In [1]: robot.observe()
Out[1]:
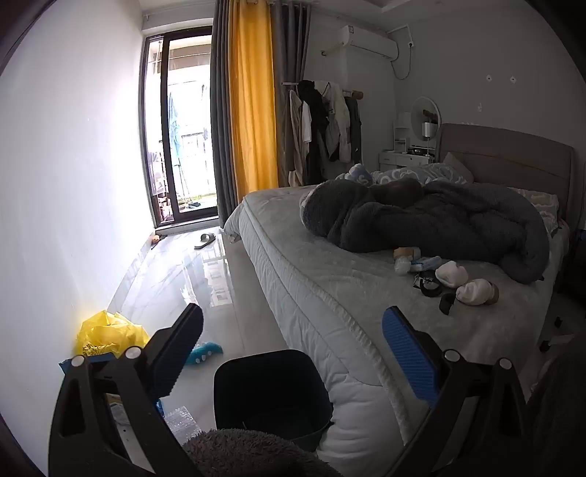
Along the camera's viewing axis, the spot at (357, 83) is two hundred nine centimetres out.
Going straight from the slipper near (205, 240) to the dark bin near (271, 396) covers one hundred fifty-three centimetres.
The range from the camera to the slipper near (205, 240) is one hundred eighty-two centimetres.
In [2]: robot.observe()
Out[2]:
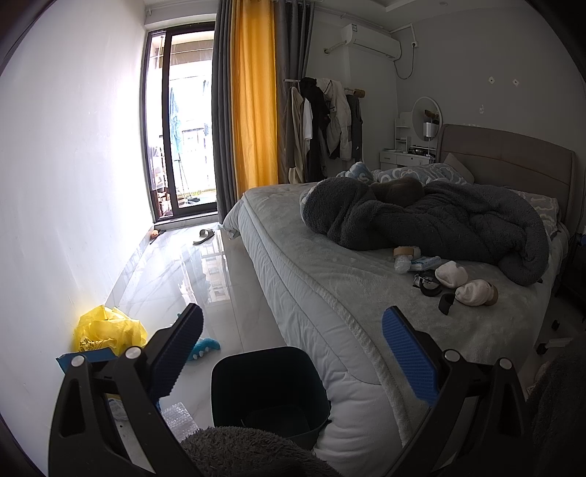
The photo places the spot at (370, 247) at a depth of fifty-seven centimetres.
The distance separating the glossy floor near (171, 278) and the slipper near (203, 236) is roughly sixty-three centimetres.
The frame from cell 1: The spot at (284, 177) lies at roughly two hundred ten centimetres from the camera.
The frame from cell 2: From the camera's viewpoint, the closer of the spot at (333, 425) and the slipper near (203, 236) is the spot at (333, 425).
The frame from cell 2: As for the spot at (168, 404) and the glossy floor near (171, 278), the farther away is the glossy floor near (171, 278).
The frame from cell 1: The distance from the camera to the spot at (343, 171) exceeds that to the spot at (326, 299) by one hundred ninety-seven centimetres.
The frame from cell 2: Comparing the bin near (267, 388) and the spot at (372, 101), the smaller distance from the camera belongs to the bin near (267, 388).
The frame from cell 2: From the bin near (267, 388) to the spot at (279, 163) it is one hundred ninety-six centimetres.
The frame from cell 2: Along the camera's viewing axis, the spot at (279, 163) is two hundred nine centimetres out.
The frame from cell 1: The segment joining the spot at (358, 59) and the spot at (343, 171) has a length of one hundred fifty-two centimetres.
